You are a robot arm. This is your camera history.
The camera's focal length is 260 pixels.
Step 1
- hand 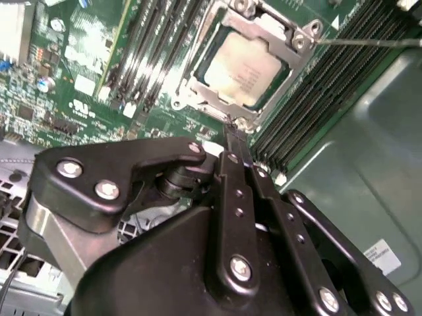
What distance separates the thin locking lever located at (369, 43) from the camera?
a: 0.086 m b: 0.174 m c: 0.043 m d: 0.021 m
b: 0.174 m
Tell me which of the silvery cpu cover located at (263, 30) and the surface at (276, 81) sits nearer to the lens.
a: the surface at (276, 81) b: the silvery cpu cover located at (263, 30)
b: the silvery cpu cover located at (263, 30)
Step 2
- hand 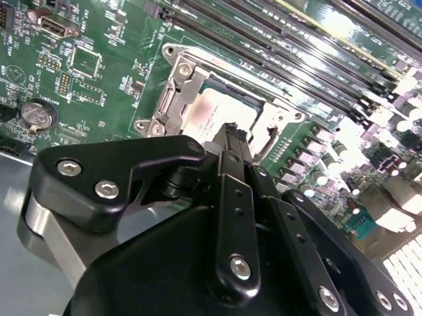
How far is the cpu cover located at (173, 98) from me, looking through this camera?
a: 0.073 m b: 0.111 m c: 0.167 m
c: 0.167 m
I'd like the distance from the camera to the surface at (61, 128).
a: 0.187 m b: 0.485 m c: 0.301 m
a: 0.187 m
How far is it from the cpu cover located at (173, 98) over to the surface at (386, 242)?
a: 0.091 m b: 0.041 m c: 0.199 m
c: 0.199 m
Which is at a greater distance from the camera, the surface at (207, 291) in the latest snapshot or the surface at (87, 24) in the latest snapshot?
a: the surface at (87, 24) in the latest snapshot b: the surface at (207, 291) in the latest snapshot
a: the surface at (87, 24) in the latest snapshot
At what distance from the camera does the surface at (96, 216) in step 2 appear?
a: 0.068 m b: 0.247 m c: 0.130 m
a: 0.068 m
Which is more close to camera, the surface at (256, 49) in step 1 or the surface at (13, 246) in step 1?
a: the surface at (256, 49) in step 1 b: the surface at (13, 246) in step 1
a: the surface at (256, 49) in step 1
